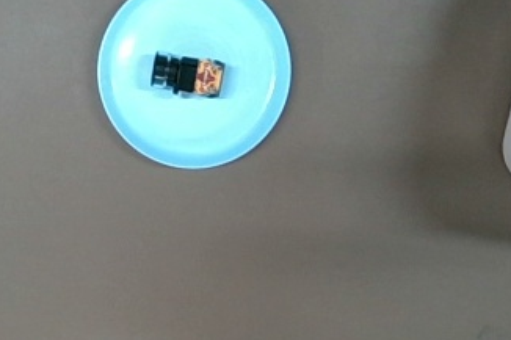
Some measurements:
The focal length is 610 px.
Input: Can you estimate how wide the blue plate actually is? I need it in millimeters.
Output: 187 mm
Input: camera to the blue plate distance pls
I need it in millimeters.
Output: 589 mm
